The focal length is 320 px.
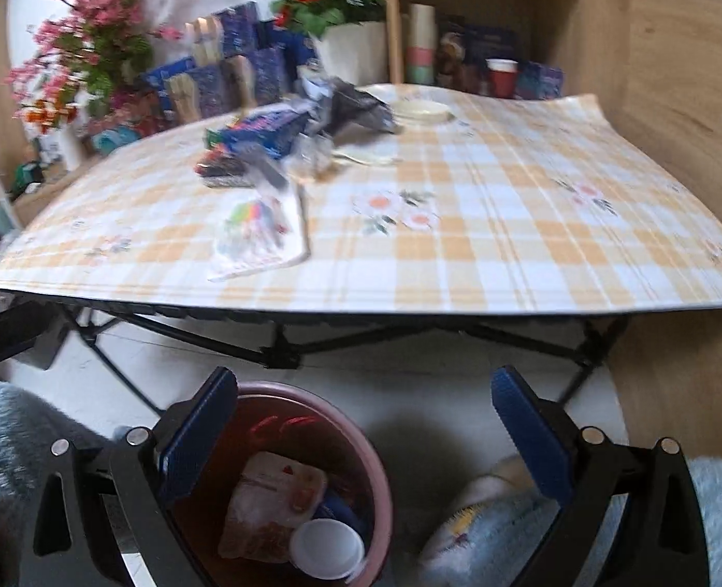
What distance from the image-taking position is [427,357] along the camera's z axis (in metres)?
0.719

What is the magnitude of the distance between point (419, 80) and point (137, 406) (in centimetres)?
104.3

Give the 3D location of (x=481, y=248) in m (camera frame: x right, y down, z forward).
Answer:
(0.078, -0.029, 0.195)

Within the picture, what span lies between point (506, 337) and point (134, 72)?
4.753ft

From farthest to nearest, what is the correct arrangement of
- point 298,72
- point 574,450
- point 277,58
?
point 298,72 → point 277,58 → point 574,450

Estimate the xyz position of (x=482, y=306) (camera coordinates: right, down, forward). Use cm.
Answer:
(6.5, 0.7, 16.1)

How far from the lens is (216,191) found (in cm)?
29.1

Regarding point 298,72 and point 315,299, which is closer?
point 315,299

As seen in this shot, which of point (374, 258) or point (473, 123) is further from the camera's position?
point (473, 123)

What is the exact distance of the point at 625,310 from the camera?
14.7cm

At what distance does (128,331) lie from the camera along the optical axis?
2.742 feet

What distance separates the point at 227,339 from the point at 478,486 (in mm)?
688

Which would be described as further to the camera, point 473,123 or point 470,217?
point 473,123

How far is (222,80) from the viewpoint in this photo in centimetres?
69.6

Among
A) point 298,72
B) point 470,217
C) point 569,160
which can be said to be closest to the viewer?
point 470,217

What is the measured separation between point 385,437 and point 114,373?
1.883ft

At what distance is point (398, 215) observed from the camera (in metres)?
0.228

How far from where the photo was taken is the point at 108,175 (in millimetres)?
448

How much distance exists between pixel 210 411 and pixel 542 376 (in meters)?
0.728

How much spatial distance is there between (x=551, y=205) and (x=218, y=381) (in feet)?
0.881

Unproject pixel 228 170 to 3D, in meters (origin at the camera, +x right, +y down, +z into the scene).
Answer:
(-0.134, -0.123, 0.284)

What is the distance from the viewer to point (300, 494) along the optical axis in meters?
0.331

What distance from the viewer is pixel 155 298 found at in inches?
7.39
